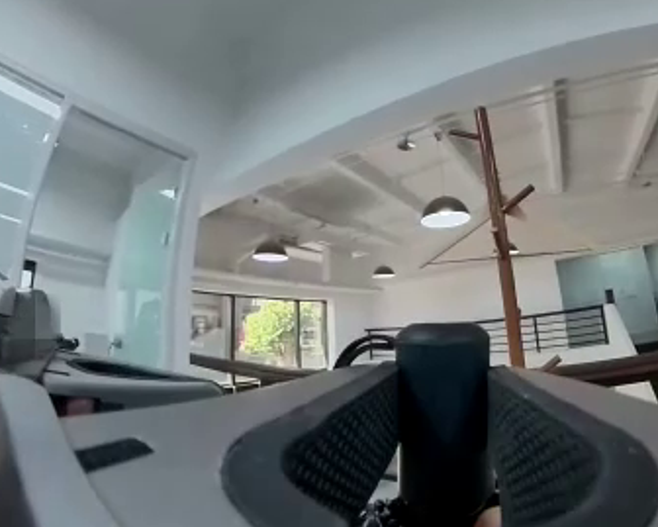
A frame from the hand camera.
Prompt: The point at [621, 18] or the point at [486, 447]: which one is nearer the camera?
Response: The point at [486, 447]

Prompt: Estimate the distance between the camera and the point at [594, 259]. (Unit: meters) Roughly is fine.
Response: About 4.7 m

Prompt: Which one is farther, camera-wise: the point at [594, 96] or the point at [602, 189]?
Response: The point at [602, 189]

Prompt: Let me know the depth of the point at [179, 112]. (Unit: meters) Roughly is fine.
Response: About 2.4 m

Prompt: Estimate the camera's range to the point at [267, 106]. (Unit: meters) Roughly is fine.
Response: About 2.3 m

